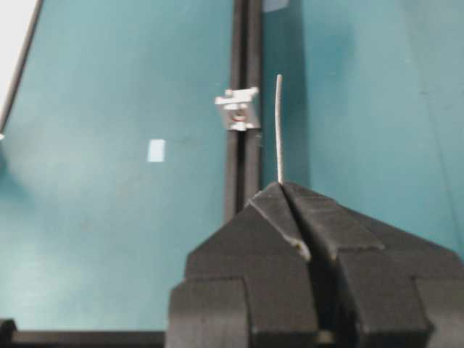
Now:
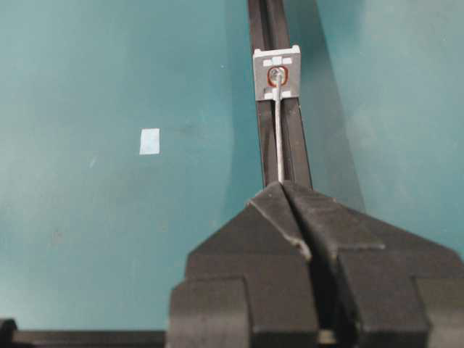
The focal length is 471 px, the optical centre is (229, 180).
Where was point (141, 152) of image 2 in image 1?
[148, 159]
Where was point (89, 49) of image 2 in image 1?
[114, 68]
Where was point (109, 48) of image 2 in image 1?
[129, 66]
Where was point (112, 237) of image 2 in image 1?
[125, 228]
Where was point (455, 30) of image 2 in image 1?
[420, 48]
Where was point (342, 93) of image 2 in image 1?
[311, 110]
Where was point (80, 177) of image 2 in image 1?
[104, 180]
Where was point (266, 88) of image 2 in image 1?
[230, 122]
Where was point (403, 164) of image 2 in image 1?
[350, 175]
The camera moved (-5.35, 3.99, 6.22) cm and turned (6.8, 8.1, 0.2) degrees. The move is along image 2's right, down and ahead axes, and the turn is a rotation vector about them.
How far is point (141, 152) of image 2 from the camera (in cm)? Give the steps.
Same point in image 1: (148, 159)
Lens distortion: small
With the camera's turn undone = (148, 159) rotated by (-6.8, -8.1, -0.2) degrees = (77, 216)
Parallax in x = 77 - 141 = -64 px
Pixels from centre = 77 - 229 = -152 px
Depth = (focal length · move right - pixels from centre · move ahead) / parallax = (471 · (-5.35) - (-152) · 6.22) / (-64) = (-2519.85 - (-945.44)) / (-64) = -1574.41 / (-64) = 24.6 cm
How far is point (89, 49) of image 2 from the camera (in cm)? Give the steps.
Same point in image 1: (114, 68)
Lens distortion: small
With the camera's turn undone = (114, 68) rotated by (-6.8, -8.1, -0.2) degrees = (43, 123)
Parallax in y = 123 - 49 = 74 px
Pixels from centre = 123 - 180 = -57 px
Depth = (focal length · move down - pixels from centre · move ahead) / parallax = (471 · 3.99 - (-57) · 6.22) / 74 = (1879.29 - (-354.54)) / 74 = 2233.83 / 74 = 30.2 cm
